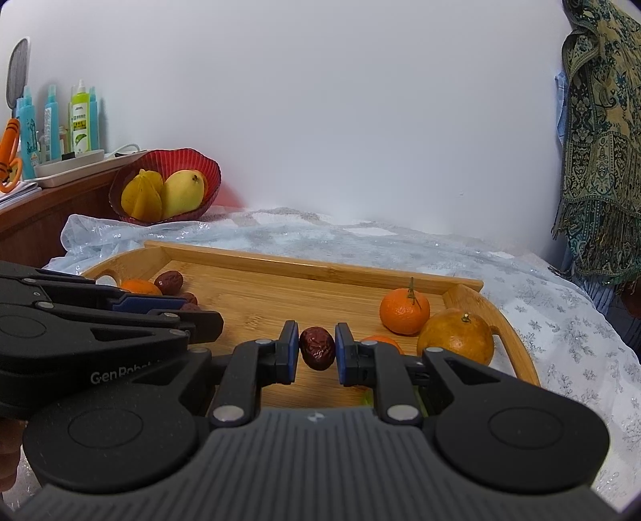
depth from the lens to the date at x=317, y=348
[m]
0.13 metres.
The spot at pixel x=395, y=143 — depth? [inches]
21 inches.
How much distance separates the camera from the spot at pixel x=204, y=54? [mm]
510 millimetres.
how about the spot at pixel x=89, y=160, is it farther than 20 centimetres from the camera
Yes.
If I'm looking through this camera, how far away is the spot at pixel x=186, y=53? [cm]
51 centimetres.
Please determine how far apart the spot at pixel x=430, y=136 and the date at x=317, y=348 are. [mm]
521 millimetres.
